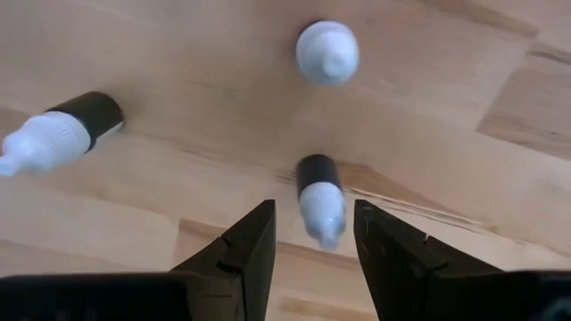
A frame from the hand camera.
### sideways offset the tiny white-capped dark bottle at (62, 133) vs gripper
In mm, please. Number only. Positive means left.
85

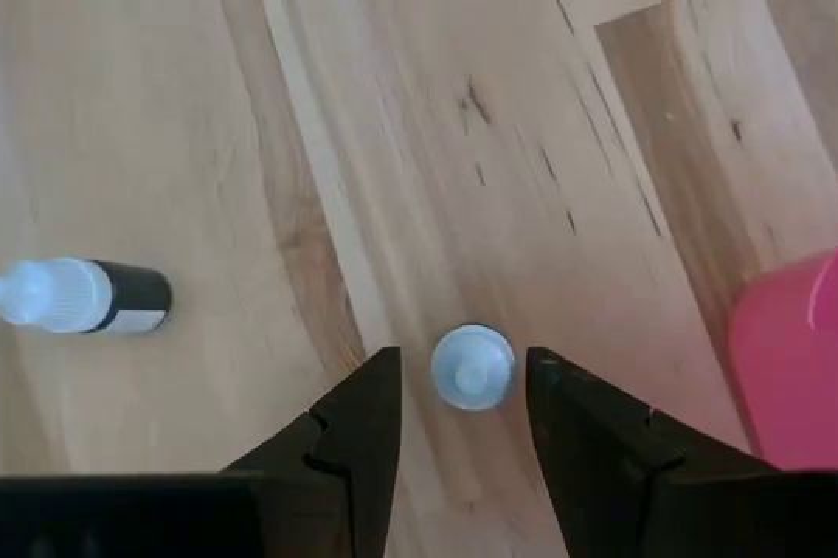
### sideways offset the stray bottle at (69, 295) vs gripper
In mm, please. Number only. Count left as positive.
90

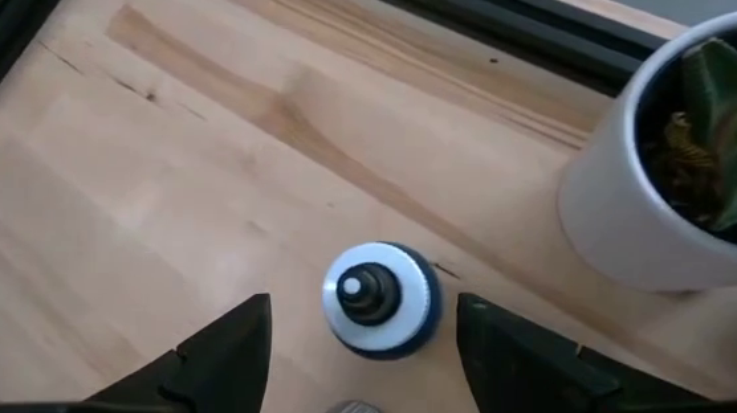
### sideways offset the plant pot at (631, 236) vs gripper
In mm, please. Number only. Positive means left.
-86

